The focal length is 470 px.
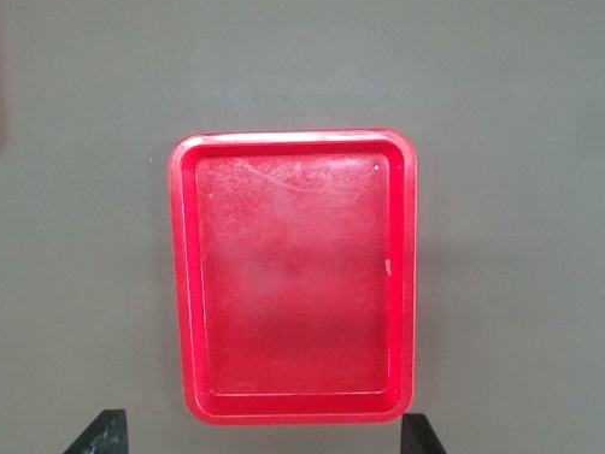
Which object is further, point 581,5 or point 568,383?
point 568,383

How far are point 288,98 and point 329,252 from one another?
18.0 cm

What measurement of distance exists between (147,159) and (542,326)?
0.504 meters

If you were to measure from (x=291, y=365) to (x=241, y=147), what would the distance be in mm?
263

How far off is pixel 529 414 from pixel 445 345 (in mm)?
142

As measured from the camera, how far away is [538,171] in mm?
532

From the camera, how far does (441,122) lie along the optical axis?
0.527 metres

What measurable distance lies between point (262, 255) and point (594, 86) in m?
0.416

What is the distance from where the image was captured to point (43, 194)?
21.30 inches

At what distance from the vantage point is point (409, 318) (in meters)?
0.534

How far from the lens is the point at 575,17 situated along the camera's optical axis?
51.4cm

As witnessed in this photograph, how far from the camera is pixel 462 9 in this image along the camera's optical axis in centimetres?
51.5

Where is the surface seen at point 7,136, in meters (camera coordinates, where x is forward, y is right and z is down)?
(0.535, -0.338, -0.103)

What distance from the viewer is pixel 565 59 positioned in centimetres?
51.9

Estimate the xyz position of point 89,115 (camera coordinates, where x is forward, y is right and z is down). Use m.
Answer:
(0.531, -0.241, -0.126)

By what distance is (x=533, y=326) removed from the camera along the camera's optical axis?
550 millimetres

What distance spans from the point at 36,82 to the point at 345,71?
346 millimetres

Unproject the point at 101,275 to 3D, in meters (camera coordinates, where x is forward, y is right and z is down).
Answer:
(0.550, -0.239, 0.058)

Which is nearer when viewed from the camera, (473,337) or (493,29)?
(493,29)

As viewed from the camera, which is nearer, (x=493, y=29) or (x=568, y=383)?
(x=493, y=29)

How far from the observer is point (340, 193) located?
1.755 feet
